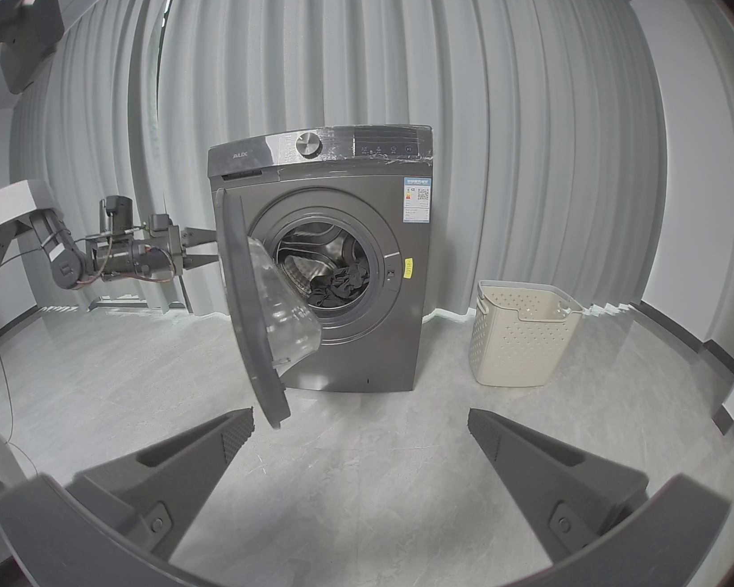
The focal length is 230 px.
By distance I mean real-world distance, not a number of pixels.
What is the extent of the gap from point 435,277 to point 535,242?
633 millimetres

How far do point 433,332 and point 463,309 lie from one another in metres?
0.283

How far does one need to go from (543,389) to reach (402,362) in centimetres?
61.8

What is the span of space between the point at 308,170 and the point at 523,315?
99.8cm

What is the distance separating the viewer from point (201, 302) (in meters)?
1.283

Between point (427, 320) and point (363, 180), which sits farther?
point (427, 320)

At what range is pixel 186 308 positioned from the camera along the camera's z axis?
133.0 centimetres

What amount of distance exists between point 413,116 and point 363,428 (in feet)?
4.317

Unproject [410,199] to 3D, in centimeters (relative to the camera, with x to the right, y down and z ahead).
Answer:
(10.7, -23.0, 54.0)

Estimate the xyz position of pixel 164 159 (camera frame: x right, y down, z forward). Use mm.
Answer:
(-1093, -736, 885)

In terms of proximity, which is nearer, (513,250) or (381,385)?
(381,385)

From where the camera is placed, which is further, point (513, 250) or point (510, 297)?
point (513, 250)

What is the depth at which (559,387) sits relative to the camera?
2.483ft

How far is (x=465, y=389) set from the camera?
814 mm

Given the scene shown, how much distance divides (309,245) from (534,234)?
1.198 metres

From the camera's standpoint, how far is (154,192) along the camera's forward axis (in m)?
0.967

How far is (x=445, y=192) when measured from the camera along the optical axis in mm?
1092

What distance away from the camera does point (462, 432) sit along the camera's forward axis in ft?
2.117

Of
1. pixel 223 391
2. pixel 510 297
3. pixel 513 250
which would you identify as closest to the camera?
pixel 223 391

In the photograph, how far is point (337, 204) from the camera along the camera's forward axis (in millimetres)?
555

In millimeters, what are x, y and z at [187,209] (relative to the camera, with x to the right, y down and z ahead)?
(-1022, -484, 1065)

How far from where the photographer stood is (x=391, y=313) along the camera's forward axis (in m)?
0.671

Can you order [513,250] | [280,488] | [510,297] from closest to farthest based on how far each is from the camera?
[280,488]
[510,297]
[513,250]
